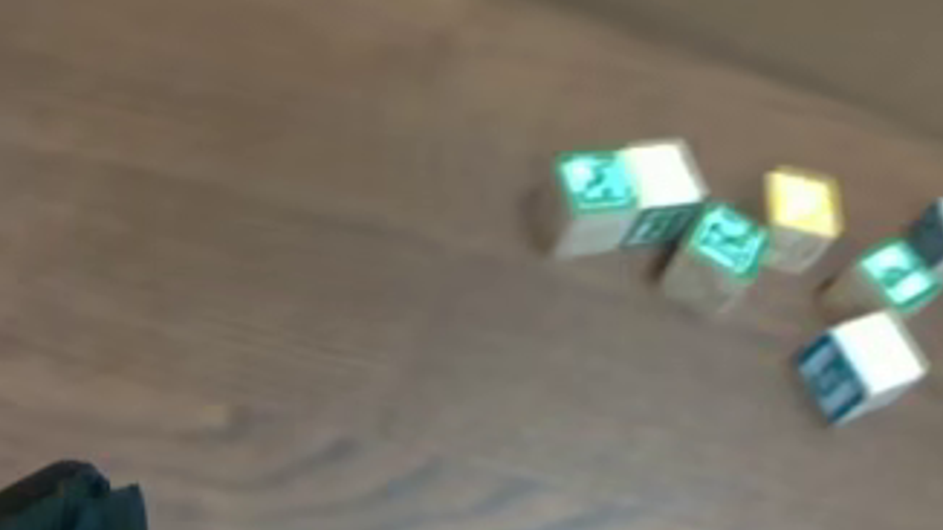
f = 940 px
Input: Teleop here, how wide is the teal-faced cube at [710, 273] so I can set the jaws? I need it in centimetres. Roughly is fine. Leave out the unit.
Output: 3
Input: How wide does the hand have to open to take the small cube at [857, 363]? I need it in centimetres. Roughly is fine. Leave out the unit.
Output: 4
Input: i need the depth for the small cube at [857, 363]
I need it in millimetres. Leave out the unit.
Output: 364
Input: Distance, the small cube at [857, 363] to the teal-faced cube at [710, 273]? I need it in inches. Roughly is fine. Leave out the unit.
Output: 3
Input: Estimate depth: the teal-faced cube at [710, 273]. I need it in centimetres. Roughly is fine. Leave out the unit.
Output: 38
